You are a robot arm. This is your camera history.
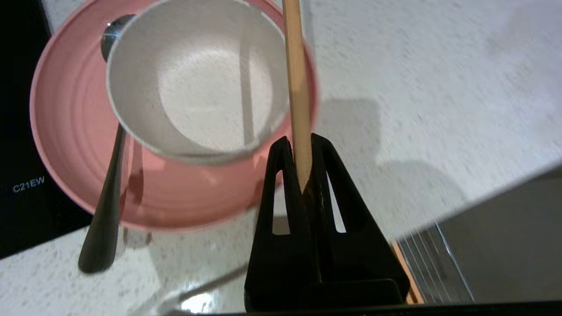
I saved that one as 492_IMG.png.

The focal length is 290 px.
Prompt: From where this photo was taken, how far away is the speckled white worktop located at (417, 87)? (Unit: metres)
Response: About 0.248 metres.

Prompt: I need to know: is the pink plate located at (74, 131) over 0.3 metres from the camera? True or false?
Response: false

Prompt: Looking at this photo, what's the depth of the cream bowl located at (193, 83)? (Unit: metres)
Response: I'd say 0.229 metres.

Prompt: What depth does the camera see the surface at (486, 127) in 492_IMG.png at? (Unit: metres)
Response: About 0.242 metres.

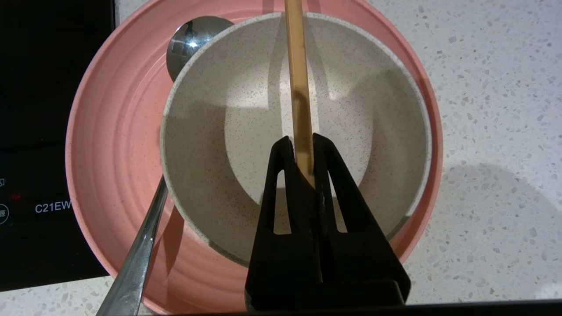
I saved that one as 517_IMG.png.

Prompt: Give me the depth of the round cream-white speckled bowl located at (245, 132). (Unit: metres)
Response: Roughly 0.175 metres from the viewpoint.

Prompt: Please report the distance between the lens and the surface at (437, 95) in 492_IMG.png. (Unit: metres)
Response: I'd estimate 0.247 metres.

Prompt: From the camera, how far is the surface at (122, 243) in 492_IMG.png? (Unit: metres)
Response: Close to 0.207 metres.

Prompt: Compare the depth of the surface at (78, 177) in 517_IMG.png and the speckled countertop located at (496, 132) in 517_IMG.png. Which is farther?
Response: The speckled countertop located at (496, 132) in 517_IMG.png is further.

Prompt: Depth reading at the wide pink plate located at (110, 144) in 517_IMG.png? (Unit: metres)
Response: 0.169 metres.

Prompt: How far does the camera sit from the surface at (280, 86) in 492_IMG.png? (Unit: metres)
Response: Roughly 0.228 metres from the viewpoint.

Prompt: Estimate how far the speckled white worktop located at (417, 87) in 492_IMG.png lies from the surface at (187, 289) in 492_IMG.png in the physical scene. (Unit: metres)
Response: About 0.249 metres apart.

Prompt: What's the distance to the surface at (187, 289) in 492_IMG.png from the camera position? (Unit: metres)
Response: 0.203 metres from the camera.

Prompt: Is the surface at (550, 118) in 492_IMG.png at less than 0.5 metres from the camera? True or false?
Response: true

